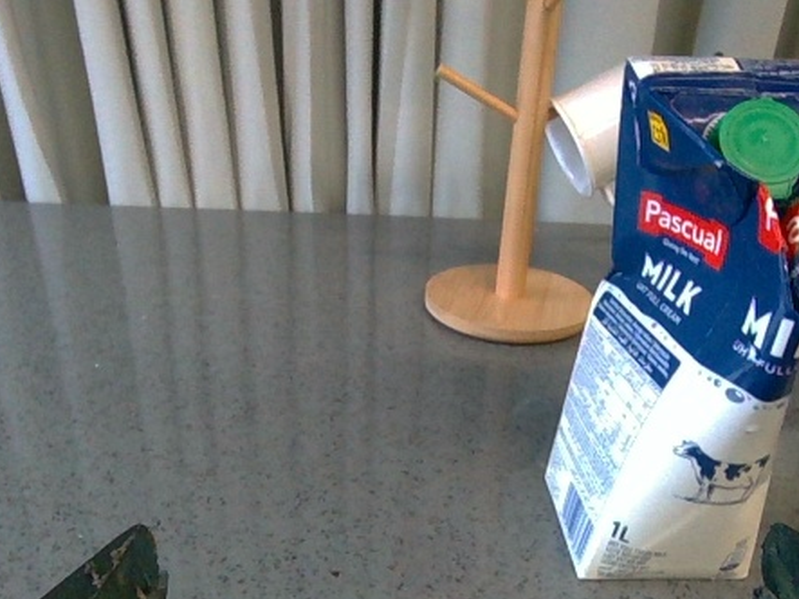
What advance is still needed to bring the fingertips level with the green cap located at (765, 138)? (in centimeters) 15.5 centimeters
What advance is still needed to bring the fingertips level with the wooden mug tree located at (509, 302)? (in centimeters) 41.3 centimeters
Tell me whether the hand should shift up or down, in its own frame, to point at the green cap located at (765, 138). Up
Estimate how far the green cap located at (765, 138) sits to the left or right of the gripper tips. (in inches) 4.4 inches to the right
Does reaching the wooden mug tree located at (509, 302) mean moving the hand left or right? Right
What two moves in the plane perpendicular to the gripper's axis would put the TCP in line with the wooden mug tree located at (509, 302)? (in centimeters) 8.6 centimeters to the right, then 14.4 centimeters down
